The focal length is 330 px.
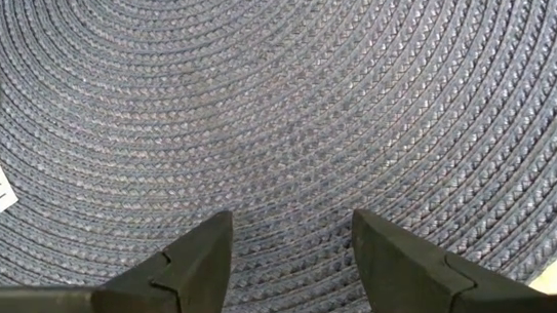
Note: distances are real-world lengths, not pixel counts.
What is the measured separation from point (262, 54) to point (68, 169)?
3.65 inches

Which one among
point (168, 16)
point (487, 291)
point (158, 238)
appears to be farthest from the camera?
point (168, 16)

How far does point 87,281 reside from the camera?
4.69 inches

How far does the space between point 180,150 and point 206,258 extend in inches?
2.58

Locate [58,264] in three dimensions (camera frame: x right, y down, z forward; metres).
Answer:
(-0.085, 0.041, 0.122)

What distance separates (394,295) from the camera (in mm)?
77

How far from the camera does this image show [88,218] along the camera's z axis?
0.126 m

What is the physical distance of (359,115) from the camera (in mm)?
127

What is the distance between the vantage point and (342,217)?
117 millimetres

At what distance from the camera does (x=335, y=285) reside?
0.111 m

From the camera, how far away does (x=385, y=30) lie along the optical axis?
0.134 meters

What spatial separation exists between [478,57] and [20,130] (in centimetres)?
19.0

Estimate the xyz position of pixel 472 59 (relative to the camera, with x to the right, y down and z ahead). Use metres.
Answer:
(0.072, -0.036, 0.128)

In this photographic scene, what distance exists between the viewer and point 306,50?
0.136 m

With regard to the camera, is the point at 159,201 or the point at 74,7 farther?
the point at 74,7

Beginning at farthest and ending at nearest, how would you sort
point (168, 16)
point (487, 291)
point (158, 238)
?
point (168, 16) → point (158, 238) → point (487, 291)

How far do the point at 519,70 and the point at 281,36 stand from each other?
9.0 cm

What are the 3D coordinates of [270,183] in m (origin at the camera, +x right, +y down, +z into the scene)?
(-0.003, 0.010, 0.123)

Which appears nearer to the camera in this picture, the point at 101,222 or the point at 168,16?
the point at 101,222

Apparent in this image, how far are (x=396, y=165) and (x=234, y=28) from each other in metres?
0.087

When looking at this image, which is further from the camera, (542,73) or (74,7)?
(74,7)

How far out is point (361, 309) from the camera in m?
0.108

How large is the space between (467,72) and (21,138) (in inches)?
7.22
